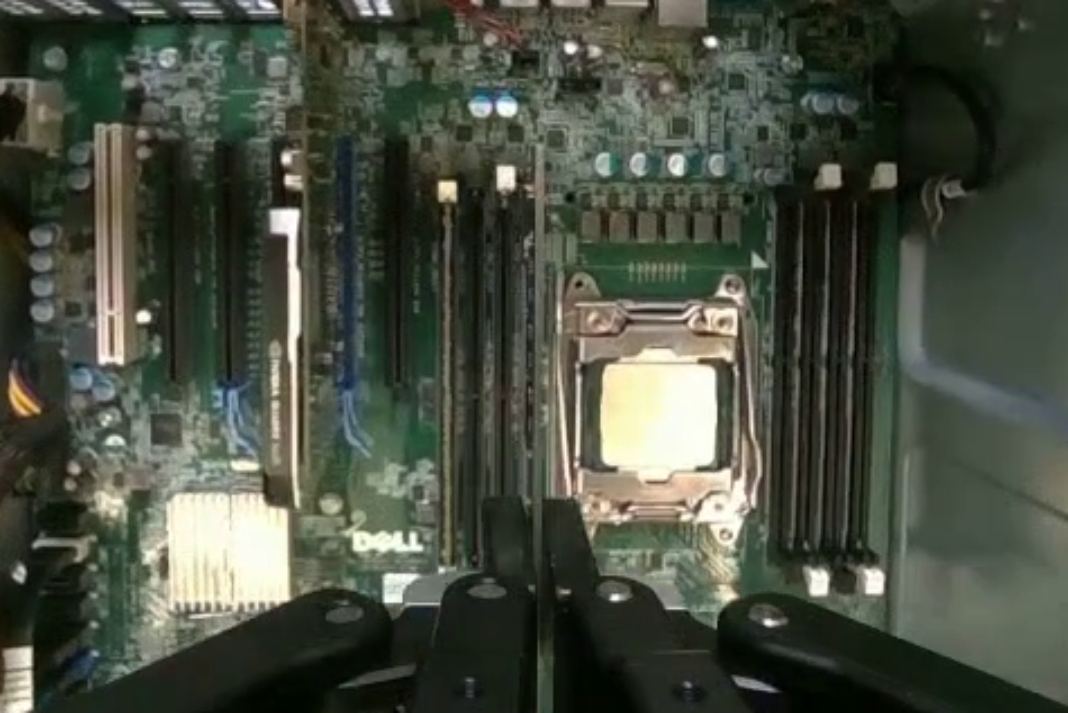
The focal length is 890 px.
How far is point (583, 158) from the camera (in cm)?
32.6
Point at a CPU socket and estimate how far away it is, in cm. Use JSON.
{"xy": [662, 439], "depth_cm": 32.5}
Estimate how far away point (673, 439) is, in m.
0.325
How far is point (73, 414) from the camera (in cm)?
32.8
